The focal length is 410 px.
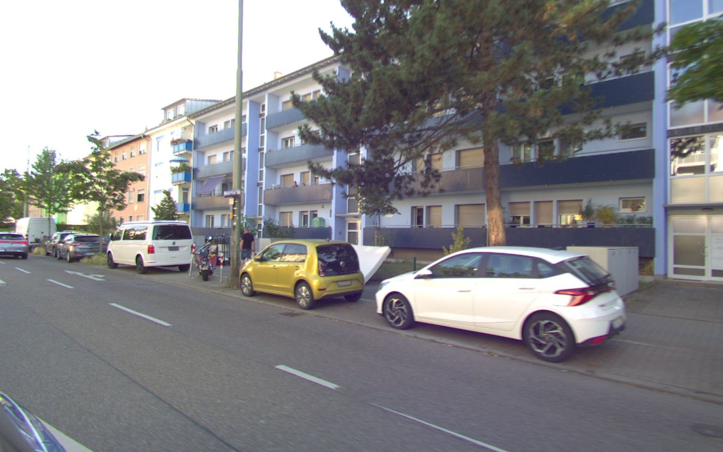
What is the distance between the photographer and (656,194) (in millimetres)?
15501

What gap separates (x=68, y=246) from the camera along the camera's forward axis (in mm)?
21449

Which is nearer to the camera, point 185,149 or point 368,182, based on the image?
point 368,182

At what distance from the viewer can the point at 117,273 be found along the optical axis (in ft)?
55.5

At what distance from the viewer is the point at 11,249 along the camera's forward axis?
20.9 metres

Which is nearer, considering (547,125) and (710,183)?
(547,125)

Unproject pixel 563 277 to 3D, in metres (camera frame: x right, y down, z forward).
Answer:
(2.68, 0.66, 5.51)

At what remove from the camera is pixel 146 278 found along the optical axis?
50.0ft

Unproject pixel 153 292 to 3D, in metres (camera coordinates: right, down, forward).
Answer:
(-5.78, 1.79, 11.43)

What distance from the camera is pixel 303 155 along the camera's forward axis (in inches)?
1088

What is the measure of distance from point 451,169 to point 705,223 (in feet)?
34.0

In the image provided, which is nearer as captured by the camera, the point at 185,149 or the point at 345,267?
the point at 345,267

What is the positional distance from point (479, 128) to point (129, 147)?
51.8 metres

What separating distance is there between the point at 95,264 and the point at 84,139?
6168mm

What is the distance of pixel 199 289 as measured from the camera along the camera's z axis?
40.9 ft

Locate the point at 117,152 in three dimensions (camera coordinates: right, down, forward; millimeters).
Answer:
(-32042, -9376, 53520)

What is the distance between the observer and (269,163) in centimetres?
3026

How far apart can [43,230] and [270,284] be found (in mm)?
30251

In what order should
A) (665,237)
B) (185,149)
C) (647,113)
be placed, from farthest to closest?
(185,149), (647,113), (665,237)

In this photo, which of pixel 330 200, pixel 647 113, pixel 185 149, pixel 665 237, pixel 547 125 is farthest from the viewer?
pixel 185 149

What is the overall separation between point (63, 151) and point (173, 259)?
21.7 metres

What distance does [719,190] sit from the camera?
14347 mm

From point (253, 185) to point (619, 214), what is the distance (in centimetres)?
2526
